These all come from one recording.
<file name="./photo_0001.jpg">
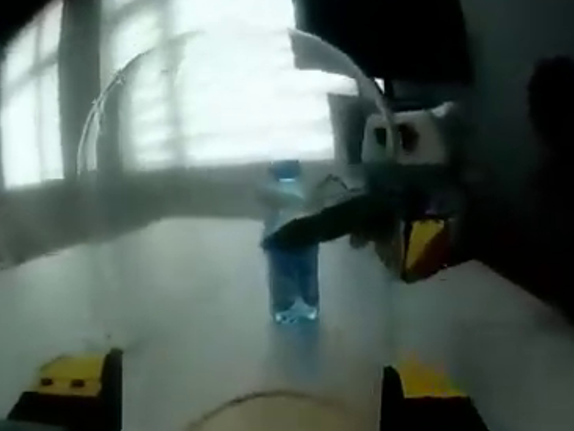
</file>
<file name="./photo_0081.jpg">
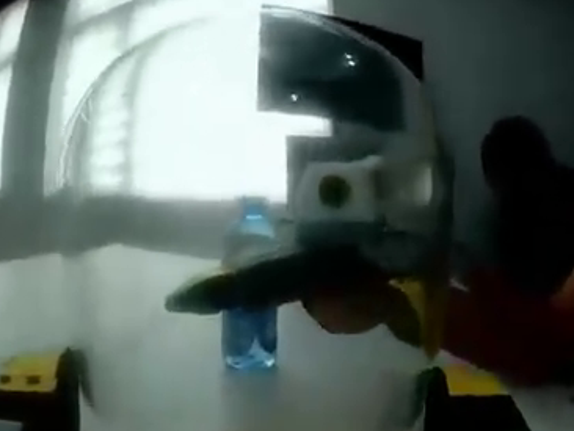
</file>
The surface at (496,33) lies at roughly 110.6 centimetres from the camera.
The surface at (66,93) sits 164.8 centimetres from the camera.
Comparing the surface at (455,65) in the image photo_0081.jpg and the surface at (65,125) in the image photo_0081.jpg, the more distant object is the surface at (65,125) in the image photo_0081.jpg.
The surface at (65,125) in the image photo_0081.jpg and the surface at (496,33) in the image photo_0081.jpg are 239.7 centimetres apart.
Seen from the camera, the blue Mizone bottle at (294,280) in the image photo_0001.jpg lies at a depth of 41.6 centimetres.
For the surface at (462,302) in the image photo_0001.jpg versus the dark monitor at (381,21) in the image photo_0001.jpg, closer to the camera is the surface at (462,302) in the image photo_0001.jpg.
